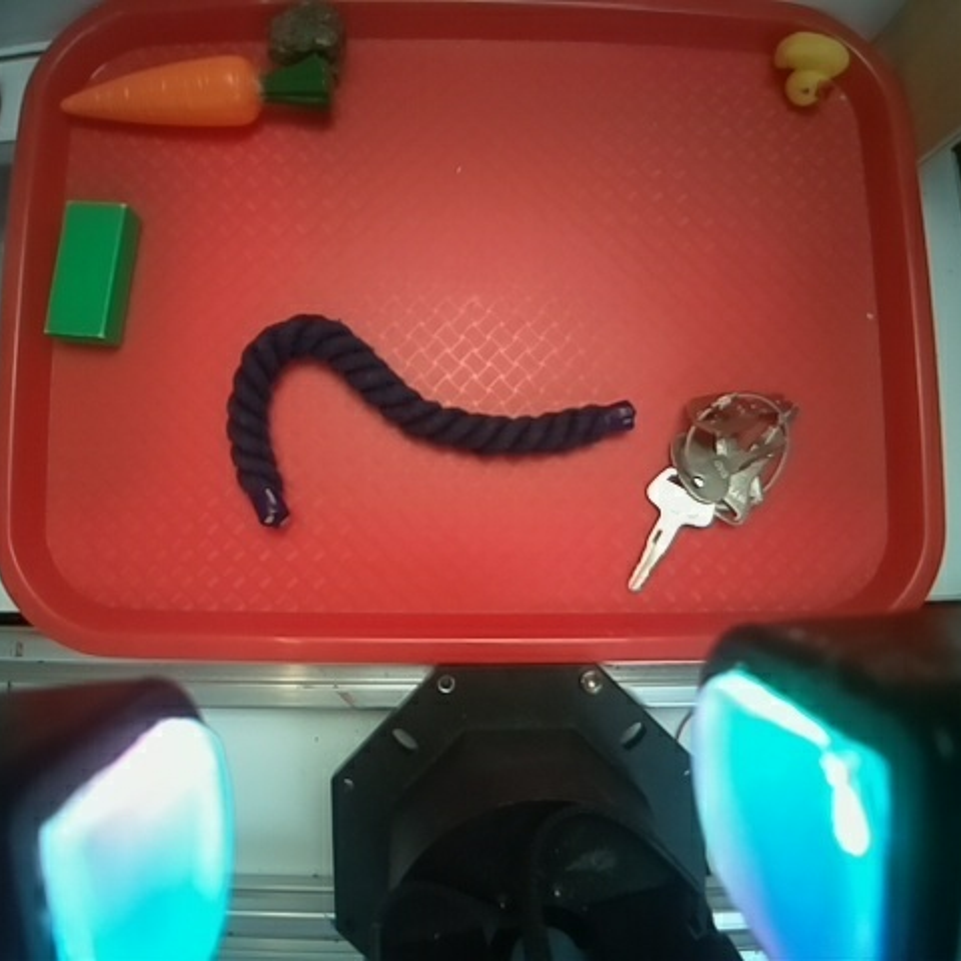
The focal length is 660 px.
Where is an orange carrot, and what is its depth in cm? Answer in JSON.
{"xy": [167, 93], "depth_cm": 27.5}
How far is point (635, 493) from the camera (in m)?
0.28
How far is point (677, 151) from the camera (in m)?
0.29
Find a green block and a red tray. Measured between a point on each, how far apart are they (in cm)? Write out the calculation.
Green block: at (93, 273), depth: about 26.8 cm
Red tray: at (459, 609), depth: about 27.8 cm
Offset in the image plane: about 20.8 cm
Depth offset = 27.8 - 26.8 = 1.0 cm
Total distance = sqrt(offset in the image plane^2 + depth offset^2) = sqrt(20.8^2 + 1.0^2) = 20.8 cm
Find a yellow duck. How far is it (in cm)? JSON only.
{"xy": [811, 67], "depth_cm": 28.7}
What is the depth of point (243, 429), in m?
0.27
